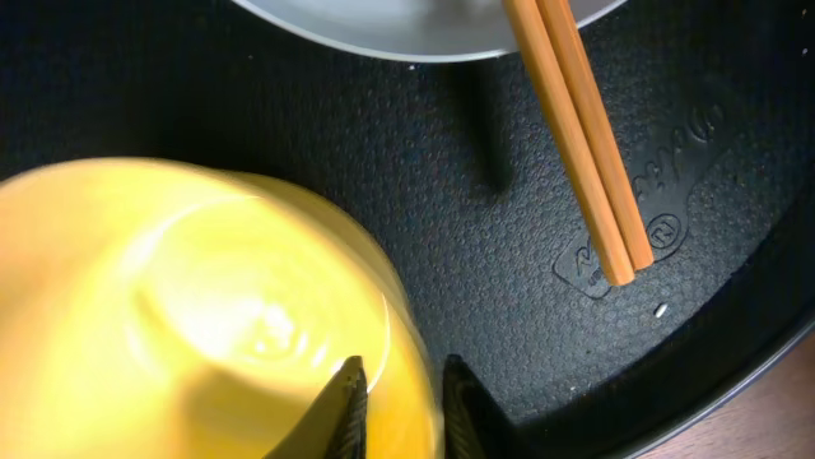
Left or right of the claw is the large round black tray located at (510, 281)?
right
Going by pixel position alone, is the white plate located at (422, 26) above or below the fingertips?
above
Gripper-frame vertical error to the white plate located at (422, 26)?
up: 7 cm
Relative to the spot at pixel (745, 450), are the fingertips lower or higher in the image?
higher
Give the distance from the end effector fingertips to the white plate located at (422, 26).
about 10 cm
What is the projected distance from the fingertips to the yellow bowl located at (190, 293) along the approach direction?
about 4 cm
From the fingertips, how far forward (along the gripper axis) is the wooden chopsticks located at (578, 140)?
about 4 cm
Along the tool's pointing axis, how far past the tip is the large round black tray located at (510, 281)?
about 6 cm
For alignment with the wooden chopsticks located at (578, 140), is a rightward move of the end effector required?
yes
